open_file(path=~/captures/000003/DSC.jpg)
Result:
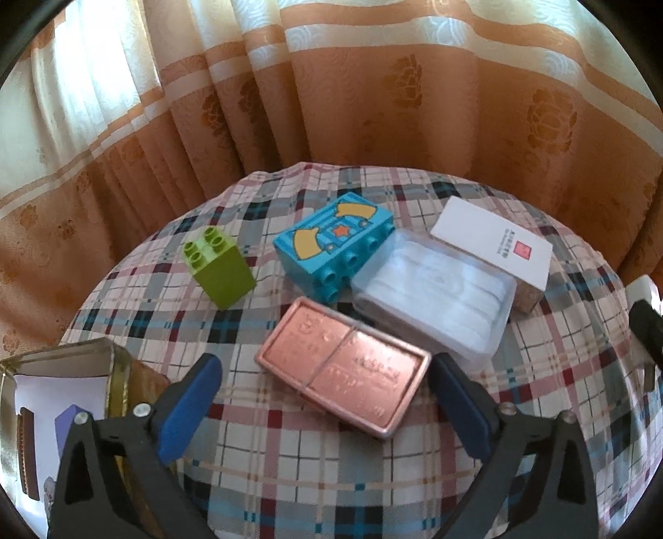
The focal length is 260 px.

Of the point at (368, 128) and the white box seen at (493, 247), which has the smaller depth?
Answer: The white box seen at (493, 247).
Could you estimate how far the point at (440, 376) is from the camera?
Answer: 0.093 meters.
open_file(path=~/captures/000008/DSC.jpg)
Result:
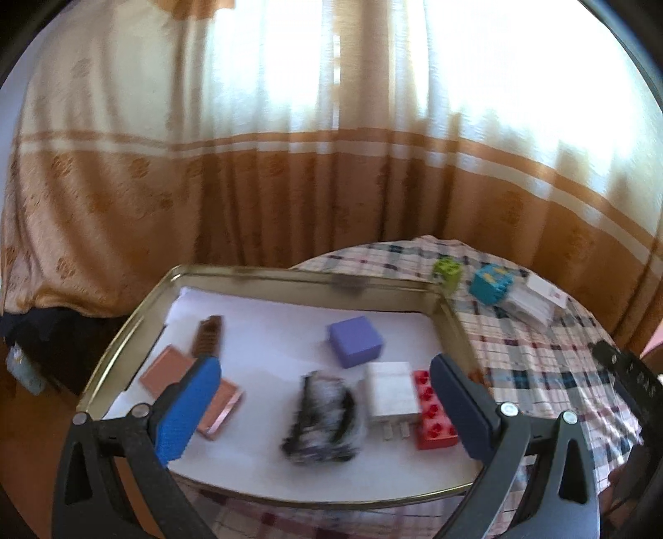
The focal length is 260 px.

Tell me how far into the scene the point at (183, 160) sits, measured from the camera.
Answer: 0.853 meters.
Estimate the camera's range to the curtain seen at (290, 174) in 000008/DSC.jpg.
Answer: 0.712 meters.
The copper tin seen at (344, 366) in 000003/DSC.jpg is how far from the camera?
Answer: 0.104 meters.
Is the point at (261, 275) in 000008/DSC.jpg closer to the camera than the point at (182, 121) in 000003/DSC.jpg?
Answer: Yes.
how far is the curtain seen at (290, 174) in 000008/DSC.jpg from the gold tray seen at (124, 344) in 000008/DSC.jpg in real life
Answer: 0.674 meters.
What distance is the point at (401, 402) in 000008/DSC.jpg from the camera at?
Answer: 0.158 meters.
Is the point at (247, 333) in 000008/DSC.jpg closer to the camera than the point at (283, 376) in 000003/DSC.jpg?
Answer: No.
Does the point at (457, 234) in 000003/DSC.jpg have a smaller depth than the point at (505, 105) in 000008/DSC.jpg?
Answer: Yes.
